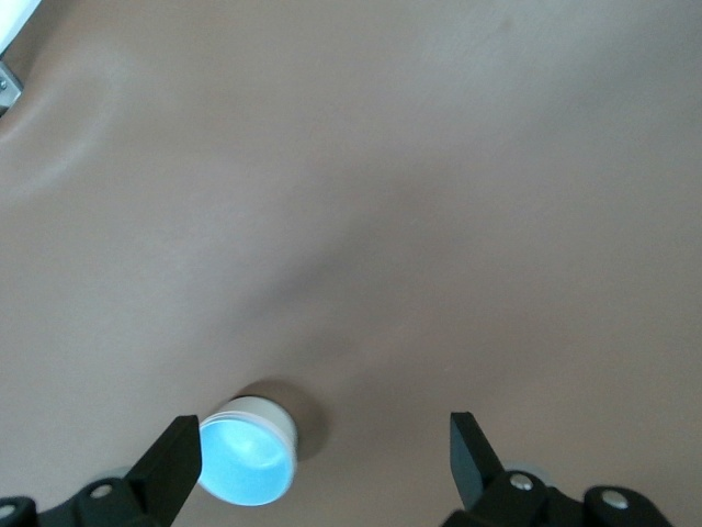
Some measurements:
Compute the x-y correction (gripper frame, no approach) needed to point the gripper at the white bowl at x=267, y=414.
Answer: 3.0 inches to the left, then 5.0 inches down
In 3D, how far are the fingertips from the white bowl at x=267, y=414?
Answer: approximately 11.9 inches
